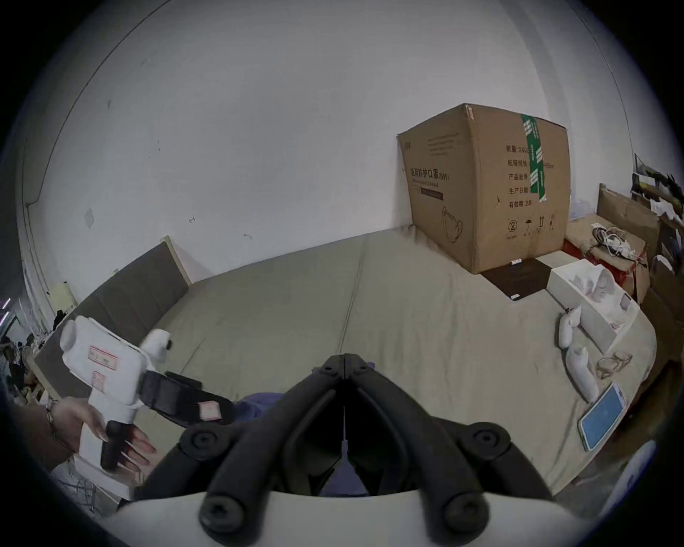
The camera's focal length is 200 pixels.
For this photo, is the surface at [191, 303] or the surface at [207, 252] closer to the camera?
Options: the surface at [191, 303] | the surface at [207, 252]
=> the surface at [191, 303]
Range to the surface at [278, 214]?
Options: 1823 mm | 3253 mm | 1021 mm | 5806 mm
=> 1021 mm
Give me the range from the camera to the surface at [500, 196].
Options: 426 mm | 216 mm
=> 426 mm
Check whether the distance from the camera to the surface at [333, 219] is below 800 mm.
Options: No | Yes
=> No
